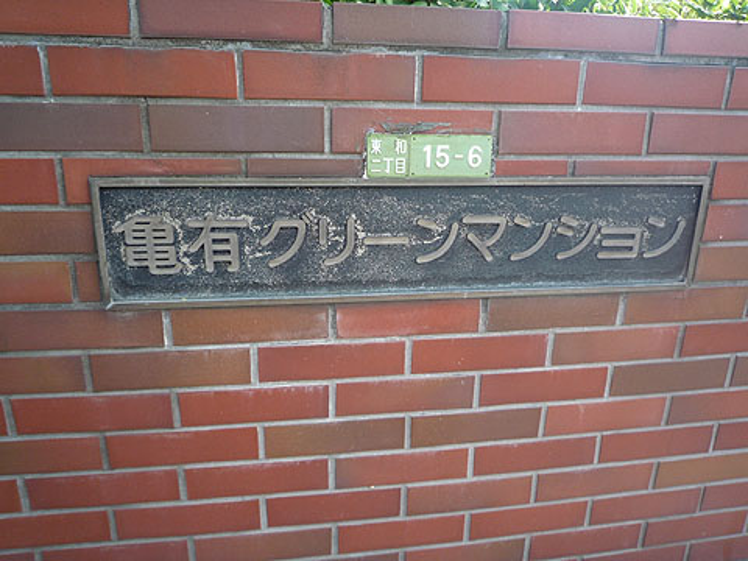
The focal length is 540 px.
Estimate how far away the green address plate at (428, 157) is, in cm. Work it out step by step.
Edges: (365, 155), (493, 155)
Real size ≈ 18.2 cm
Apparent size = 493 − 365 = 128 px
Depth = focal length × real size / apparent size = 540 × 18.2 / 128 = 76.8 cm
